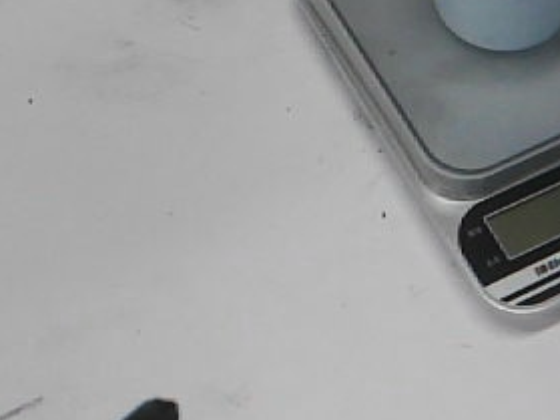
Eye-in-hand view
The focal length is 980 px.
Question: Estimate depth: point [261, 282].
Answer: ~39.4 centimetres.

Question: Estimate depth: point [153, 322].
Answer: ~39.0 centimetres.

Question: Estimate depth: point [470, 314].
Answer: ~37.6 centimetres.

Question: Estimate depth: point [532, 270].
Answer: ~36.2 centimetres.

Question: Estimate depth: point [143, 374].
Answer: ~37.9 centimetres.

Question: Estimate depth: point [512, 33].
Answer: ~37.8 centimetres.

